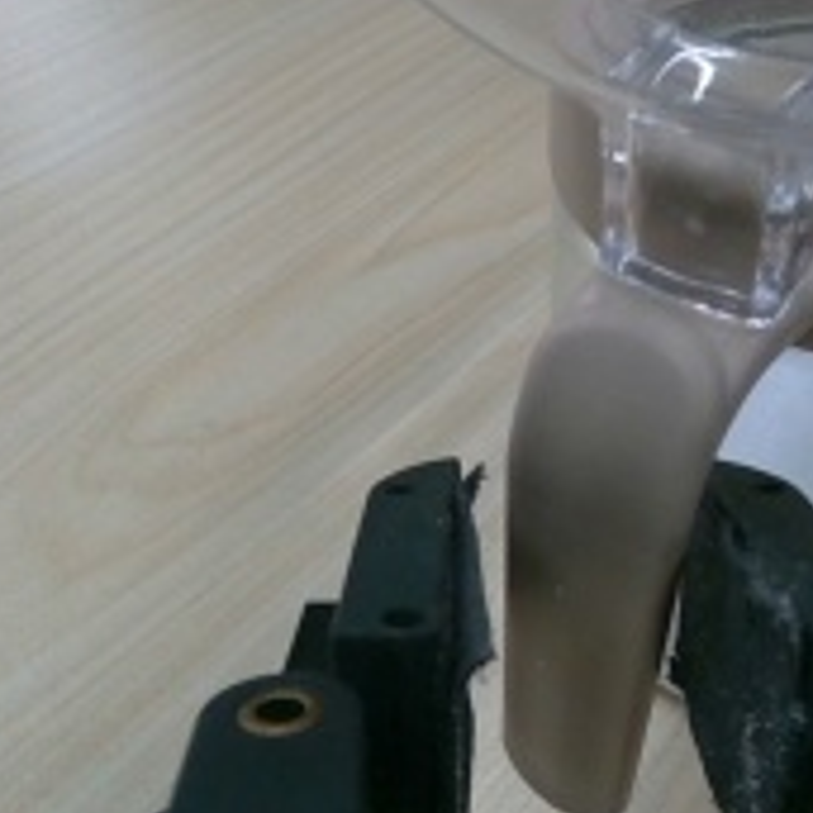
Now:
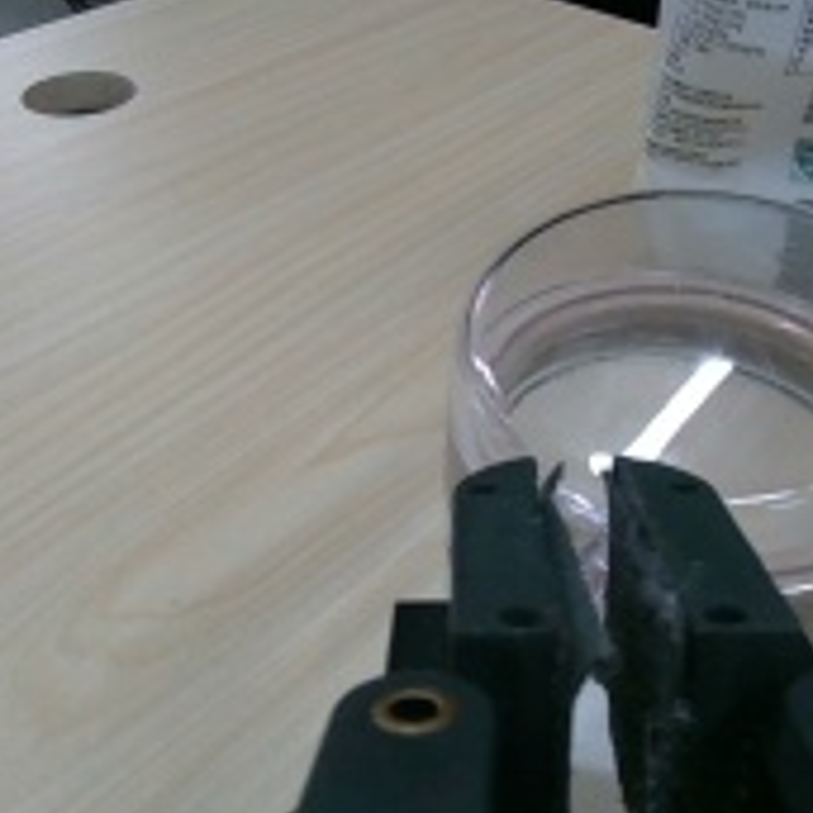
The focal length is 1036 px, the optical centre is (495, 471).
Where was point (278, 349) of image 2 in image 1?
[317, 149]
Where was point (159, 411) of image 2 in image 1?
[182, 222]
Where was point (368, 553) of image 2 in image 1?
[442, 358]
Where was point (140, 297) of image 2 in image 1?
[155, 107]
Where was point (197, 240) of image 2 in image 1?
[217, 46]
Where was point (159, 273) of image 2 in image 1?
[175, 82]
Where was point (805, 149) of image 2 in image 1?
out of view
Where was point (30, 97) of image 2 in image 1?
out of view
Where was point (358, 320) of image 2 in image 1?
[410, 114]
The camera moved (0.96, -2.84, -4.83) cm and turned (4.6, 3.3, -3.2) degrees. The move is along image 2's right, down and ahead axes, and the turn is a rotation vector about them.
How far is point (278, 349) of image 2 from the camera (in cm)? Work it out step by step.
Match in image 1: (317, 149)
Lens distortion: small
With the camera's turn undone = (317, 149) rotated by (-4.6, -3.3, 3.2) degrees = (275, 224)
Disparity in y = 224 − 349 = -125 px
Pixels from centre = 224 − 471 = -247 px
Depth = (focal length × move down − pixels from centre × move ahead) / disparity = (1036 × (-2.84) − (-247) × (-4.83)) / (-125) = (-2942.24 − 1193.01) / (-125) = -4135.25 / (-125) = 33.1 cm
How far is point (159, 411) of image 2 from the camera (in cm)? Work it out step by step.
Match in image 1: (182, 222)
Lens distortion: small
With the camera's turn undone = (182, 222) rotated by (-4.6, -3.3, 3.2) degrees = (134, 286)
Disparity in y = 286 − 411 = -125 px
Pixels from centre = 286 − 471 = -185 px
Depth = (focal length × move down − pixels from centre × move ahead) / disparity = (1036 × (-2.84) − (-185) × (-4.83)) / (-125) = (-2942.24 − 893.55) / (-125) = -3835.79 / (-125) = 30.7 cm
